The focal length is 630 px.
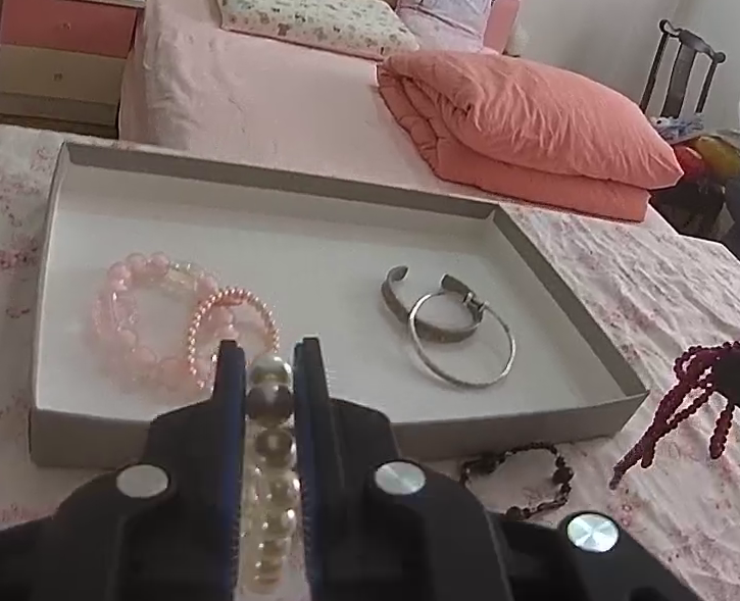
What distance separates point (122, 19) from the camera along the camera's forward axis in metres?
1.650

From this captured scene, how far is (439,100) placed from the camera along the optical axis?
4.657 feet

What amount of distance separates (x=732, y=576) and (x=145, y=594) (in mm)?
355

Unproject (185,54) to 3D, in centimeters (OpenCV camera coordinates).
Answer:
(-45.1, -60.7, 142.2)

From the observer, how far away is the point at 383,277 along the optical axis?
1.327ft

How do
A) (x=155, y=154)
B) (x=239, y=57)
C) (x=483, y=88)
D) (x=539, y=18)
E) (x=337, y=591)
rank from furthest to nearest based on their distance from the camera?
1. (x=539, y=18)
2. (x=239, y=57)
3. (x=483, y=88)
4. (x=155, y=154)
5. (x=337, y=591)

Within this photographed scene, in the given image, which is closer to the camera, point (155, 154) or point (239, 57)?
point (155, 154)

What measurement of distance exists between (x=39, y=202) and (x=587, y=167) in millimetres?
1290

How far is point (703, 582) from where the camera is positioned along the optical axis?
287mm

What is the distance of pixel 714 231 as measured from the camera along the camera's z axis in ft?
7.605

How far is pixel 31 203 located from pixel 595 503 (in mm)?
364

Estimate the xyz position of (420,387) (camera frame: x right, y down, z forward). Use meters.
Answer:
(0.027, 0.047, 0.337)

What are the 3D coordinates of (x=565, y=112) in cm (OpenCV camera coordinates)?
(46.4, -41.5, 135.9)

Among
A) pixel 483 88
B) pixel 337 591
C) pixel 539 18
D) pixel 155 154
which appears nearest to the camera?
pixel 337 591

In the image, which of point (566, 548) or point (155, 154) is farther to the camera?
point (155, 154)

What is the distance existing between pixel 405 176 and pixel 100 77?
1.097 metres

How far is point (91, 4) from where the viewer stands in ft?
5.203

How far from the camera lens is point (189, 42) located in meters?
1.494

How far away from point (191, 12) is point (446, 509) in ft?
6.243

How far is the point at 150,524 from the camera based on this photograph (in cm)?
7.3

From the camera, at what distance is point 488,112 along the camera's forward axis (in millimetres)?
1267

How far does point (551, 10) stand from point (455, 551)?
2.938 meters

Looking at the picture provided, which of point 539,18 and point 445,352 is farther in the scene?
point 539,18
